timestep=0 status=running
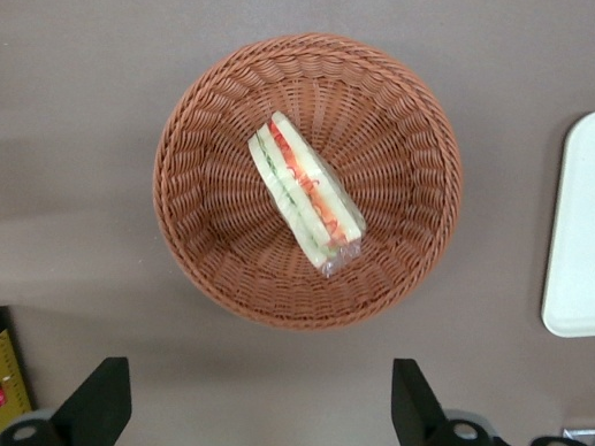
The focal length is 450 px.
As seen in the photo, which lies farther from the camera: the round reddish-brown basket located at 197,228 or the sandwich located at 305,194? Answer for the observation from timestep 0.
The round reddish-brown basket

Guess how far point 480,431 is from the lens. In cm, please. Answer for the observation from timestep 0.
Approx. 10.3 centimetres

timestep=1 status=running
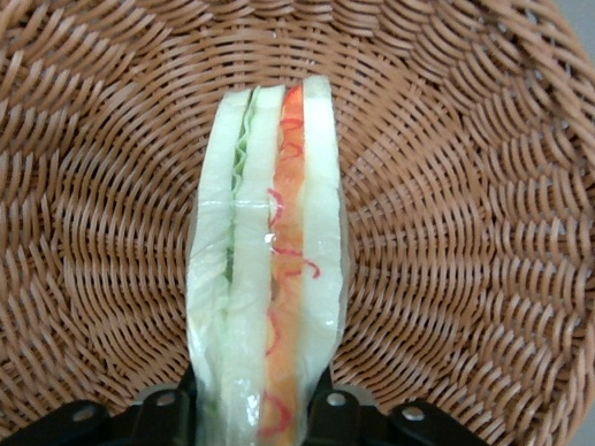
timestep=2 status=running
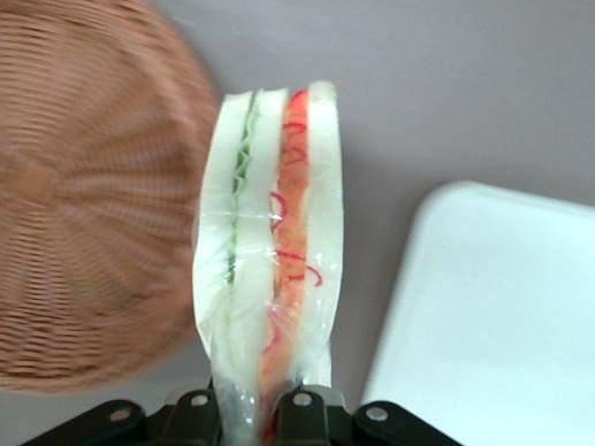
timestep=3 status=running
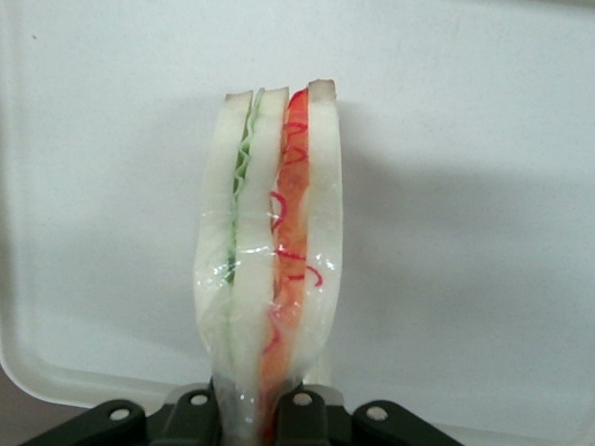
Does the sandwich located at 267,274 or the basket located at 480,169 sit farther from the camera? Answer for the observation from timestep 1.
The basket

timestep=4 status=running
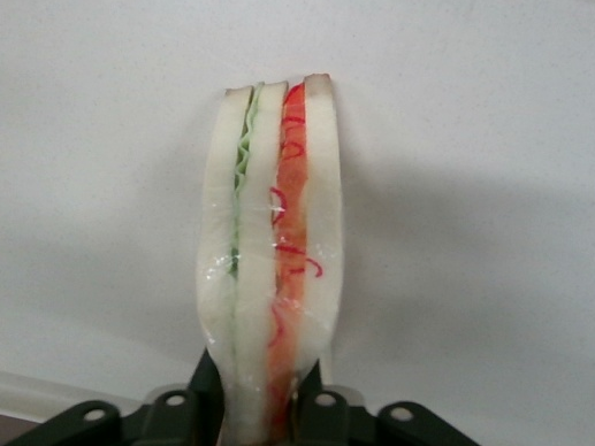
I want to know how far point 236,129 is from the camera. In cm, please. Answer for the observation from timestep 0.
Approx. 44.4 centimetres

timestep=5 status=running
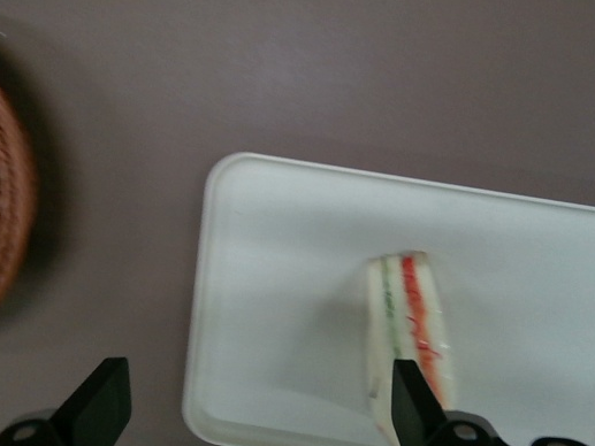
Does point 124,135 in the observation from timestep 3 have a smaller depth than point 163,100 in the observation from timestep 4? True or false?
False

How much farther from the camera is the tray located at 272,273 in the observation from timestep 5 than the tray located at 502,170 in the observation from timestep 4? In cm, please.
18.3 centimetres

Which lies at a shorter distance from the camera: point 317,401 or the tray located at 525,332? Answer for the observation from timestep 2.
Point 317,401

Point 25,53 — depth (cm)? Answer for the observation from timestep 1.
Approx. 17.4 centimetres

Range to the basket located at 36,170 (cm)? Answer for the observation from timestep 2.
Approx. 31.2 centimetres

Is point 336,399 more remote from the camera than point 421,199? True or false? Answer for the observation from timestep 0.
True

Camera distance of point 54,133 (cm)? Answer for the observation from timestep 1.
Approx. 20.6 centimetres

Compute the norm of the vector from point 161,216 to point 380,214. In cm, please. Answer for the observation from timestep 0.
Approx. 22.3 centimetres

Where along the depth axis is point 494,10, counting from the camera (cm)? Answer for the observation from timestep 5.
Approx. 32.9 centimetres

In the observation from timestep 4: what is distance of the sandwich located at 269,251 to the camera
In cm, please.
Approx. 13.7 centimetres

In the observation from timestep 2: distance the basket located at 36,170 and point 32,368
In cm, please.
Approx. 14.3 centimetres

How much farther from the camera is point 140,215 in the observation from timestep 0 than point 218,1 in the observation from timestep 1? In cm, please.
30.2 centimetres

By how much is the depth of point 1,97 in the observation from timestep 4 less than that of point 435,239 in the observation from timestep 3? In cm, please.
3.9 centimetres

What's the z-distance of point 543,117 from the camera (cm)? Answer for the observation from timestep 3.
Approx. 22.0 centimetres

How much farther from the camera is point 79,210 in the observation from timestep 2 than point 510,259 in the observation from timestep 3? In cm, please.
7.6 centimetres

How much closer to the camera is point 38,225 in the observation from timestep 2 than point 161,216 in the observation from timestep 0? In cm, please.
11.1 centimetres

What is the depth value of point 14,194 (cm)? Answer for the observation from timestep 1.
Approx. 20.2 centimetres

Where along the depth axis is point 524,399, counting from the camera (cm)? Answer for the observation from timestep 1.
Approx. 19.5 centimetres

